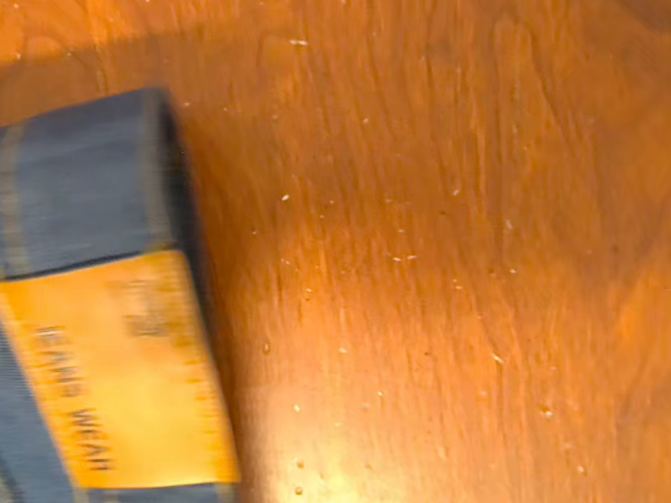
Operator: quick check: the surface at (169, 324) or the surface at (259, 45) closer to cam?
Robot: surface at (169, 324)
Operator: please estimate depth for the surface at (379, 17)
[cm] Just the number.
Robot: 16
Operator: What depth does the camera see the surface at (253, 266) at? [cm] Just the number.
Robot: 16
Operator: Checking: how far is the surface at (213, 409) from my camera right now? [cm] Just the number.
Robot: 15
